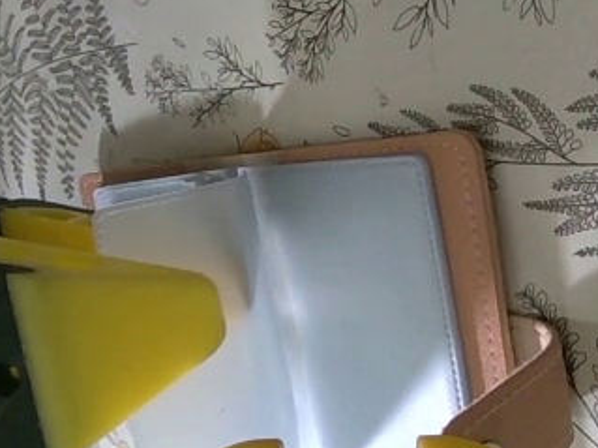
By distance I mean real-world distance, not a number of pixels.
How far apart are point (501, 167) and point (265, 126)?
0.230ft

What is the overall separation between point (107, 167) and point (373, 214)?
0.121m

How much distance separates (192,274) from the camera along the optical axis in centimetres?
14.8

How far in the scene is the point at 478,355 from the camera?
0.523ft

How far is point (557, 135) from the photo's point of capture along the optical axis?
5.41 inches

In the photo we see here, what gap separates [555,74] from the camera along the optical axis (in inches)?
5.30

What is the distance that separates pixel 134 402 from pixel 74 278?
26mm

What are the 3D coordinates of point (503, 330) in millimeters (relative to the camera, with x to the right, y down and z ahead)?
(44, 23, 155)

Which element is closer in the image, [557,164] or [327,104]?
[557,164]

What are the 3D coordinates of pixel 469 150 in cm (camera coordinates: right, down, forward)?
(3.5, -1.5, 14.9)

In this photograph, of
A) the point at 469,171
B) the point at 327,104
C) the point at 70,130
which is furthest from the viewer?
the point at 70,130

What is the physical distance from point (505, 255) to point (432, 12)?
2.10 inches

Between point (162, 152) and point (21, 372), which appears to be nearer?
point (21, 372)

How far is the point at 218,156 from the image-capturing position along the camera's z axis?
8.32 inches

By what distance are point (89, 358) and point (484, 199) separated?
83 mm

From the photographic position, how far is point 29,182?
11.83 inches

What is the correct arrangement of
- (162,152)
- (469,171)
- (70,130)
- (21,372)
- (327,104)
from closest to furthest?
(21,372)
(469,171)
(327,104)
(162,152)
(70,130)

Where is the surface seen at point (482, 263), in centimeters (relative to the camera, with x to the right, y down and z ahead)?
(3.9, 0.8, 15.4)

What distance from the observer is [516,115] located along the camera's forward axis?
14.2cm

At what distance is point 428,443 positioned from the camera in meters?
0.087

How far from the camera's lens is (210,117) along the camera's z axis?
8.24 inches

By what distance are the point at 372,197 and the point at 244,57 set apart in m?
0.055

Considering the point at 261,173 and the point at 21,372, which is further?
the point at 261,173
